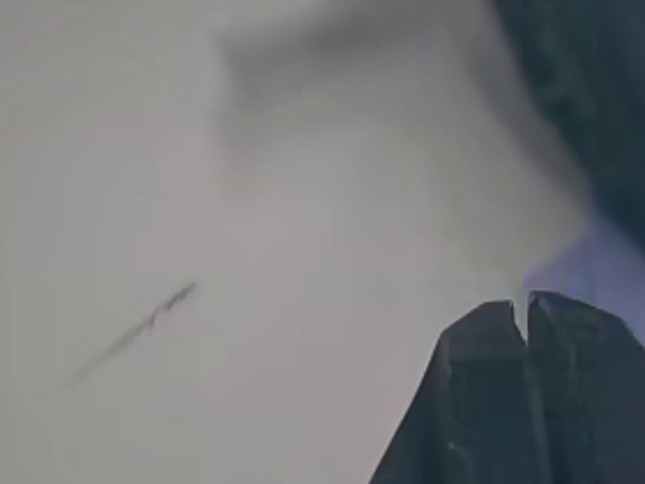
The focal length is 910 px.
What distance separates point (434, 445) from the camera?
0.230ft

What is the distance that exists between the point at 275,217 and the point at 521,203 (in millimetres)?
42

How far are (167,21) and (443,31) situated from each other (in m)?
0.053

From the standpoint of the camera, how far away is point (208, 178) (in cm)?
15.6

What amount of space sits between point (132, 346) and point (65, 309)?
0.012 metres

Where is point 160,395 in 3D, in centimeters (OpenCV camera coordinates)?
(-2.3, 2.2, 13.3)

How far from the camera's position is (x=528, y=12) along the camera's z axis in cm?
14.1

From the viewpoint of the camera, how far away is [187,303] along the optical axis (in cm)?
14.2

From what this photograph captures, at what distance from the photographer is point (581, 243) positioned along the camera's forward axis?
15.0 cm

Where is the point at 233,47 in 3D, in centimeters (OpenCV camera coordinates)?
(-1.6, -3.6, 17.3)

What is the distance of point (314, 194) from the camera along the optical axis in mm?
155

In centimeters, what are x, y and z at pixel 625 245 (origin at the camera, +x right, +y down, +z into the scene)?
(5.2, 0.1, 15.0)

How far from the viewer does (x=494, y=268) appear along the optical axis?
0.147m

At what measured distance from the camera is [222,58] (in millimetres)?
171

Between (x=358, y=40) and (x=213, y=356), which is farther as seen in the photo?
(x=358, y=40)

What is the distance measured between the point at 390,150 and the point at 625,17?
46 mm

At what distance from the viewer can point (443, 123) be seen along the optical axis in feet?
0.539
